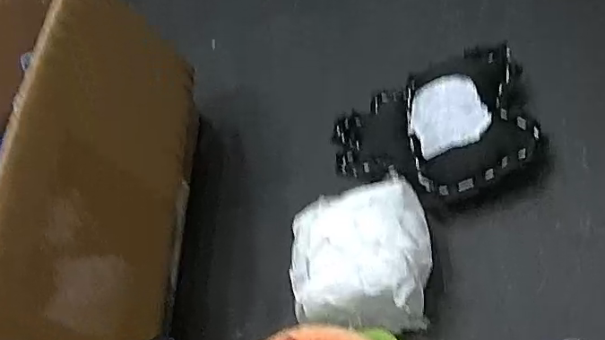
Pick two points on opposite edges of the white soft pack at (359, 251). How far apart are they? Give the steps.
True size ≈ 4.2 cm
Opposite edges: (292, 248), (433, 256)
Size in the image = √((433 - 292)² + (256 - 248)²) = 141 px
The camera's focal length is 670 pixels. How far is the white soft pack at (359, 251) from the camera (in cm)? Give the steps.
Distance = focal length × true size / size in the image = 670 × 4.2 / 141 = 20.0 cm
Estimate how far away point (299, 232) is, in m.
0.203
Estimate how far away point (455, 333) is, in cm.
19.2
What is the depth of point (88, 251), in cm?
18.1
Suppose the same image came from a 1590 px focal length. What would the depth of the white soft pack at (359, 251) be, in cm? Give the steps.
Distance = focal length × true size / size in the image = 1590 × 4.2 / 141 = 47.4 cm
